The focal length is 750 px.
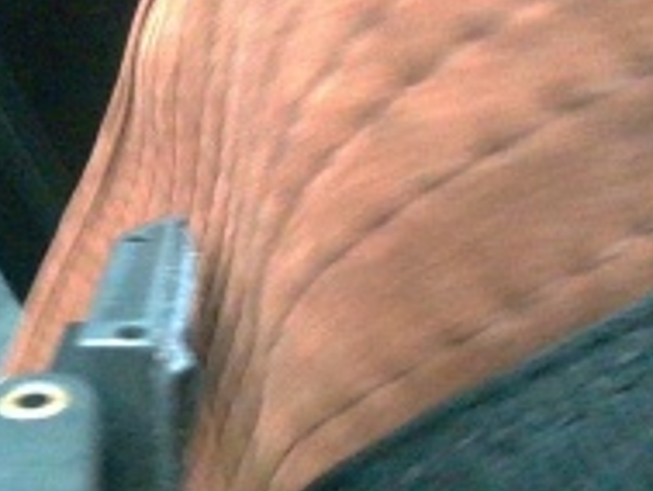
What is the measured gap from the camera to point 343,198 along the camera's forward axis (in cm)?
9.5

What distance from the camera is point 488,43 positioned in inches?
3.56

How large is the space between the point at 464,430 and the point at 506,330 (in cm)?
1.3

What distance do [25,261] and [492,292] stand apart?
1550 millimetres

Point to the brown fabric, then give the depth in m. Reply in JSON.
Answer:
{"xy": [516, 157], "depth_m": 0.087}

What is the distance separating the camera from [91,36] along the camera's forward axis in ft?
4.58

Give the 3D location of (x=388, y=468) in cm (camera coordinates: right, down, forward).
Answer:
(0.6, 2.4, 8.1)

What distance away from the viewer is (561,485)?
7.5cm

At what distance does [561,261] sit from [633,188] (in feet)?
0.04

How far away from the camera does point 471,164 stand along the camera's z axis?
0.09 m

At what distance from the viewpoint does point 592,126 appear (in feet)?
0.28

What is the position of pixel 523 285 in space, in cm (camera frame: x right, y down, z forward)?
(2.1, 0.4, 8.6)

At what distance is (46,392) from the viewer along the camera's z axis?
7.2cm

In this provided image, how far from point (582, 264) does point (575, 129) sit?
0.01 meters

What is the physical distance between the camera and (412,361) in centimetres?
8.9
